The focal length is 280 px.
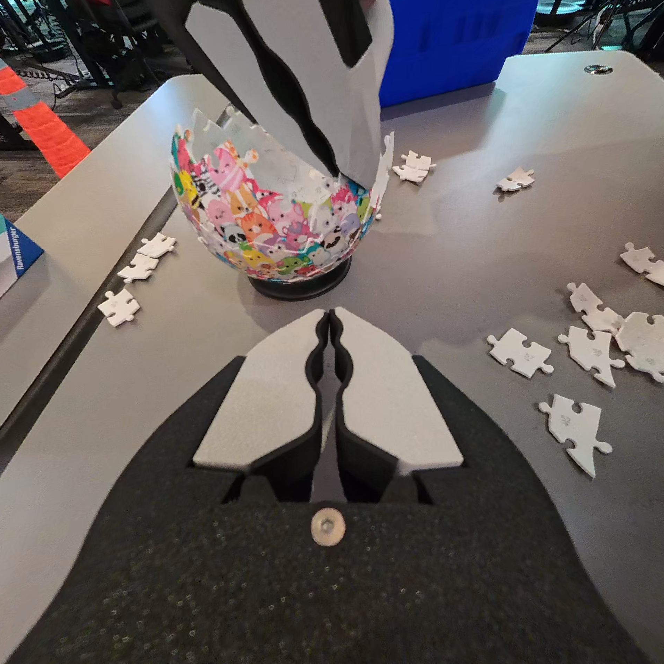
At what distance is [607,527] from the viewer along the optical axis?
13.4cm

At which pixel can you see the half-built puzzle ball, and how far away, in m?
(273, 222), 0.139 m

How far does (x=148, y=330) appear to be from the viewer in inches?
8.57

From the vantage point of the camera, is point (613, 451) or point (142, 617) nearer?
point (142, 617)

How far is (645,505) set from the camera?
5.39 inches

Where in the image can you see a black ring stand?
(300, 285)

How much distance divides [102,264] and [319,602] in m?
0.325

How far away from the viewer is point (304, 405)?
7.7cm

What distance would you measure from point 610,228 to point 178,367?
0.363 metres

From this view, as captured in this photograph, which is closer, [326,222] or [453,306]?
[326,222]

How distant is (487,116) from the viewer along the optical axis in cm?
35.3

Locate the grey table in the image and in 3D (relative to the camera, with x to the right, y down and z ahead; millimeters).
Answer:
(468, 233), at (120, -86, 246)

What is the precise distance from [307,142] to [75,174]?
404 millimetres

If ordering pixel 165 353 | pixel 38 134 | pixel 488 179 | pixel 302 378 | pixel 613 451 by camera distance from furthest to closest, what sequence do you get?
pixel 38 134, pixel 488 179, pixel 165 353, pixel 613 451, pixel 302 378

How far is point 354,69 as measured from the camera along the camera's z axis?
9.5cm

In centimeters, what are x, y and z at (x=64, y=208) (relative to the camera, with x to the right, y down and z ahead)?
(-30.2, -13.8, 31.6)

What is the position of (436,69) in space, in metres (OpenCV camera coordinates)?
(0.136, -0.344, 0.368)

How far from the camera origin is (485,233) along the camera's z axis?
245 mm

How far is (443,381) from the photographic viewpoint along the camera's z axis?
85 mm

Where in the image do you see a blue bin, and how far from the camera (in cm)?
(450, 45), 35.0 cm

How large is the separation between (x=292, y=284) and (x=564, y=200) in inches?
10.34

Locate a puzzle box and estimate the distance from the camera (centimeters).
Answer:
(16, 258), 25.7 centimeters
